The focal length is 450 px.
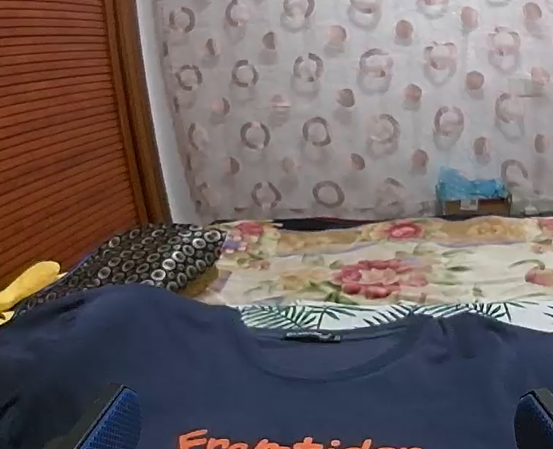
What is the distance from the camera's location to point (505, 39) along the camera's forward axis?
176.6 cm

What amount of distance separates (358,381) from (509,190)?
1.891m

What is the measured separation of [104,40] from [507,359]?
1392 mm

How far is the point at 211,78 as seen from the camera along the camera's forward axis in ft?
7.378

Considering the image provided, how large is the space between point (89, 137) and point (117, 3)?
1.576 ft

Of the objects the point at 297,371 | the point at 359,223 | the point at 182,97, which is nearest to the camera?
the point at 297,371

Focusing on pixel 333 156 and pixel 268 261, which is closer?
pixel 268 261

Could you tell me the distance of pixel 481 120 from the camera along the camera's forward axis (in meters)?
1.926

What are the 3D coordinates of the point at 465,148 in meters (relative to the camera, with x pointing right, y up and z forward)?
(0.882, 0.373, 1.985)

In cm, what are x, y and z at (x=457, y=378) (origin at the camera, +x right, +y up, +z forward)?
(14.8, -12.7, 33.8)

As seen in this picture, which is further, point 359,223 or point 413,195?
point 413,195

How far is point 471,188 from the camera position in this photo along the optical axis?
1935 millimetres

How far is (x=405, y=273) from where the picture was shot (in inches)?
46.49

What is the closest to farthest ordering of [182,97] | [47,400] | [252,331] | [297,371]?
[47,400] < [297,371] < [252,331] < [182,97]

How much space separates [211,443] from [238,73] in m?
2.102

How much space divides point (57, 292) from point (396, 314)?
1.293 feet

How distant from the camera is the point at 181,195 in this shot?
8.238ft

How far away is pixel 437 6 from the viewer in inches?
72.06

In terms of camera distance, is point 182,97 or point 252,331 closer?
point 252,331

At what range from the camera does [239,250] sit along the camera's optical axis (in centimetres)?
148.5

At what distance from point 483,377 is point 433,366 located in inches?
1.82

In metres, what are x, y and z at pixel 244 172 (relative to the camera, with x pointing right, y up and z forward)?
(-0.166, 0.272, 2.357)

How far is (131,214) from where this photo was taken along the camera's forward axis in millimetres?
1427
